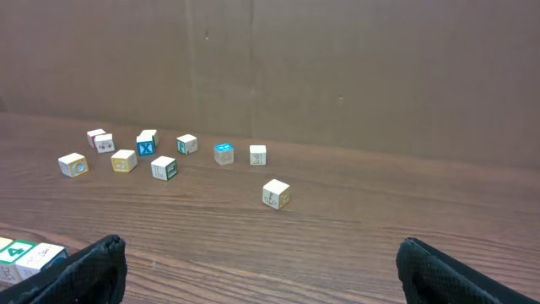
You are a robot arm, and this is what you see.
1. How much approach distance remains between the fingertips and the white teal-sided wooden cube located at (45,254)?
14.2 cm
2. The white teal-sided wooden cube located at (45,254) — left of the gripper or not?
Yes
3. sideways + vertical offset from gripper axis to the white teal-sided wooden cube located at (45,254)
23.5 cm to the left / 14.8 cm down
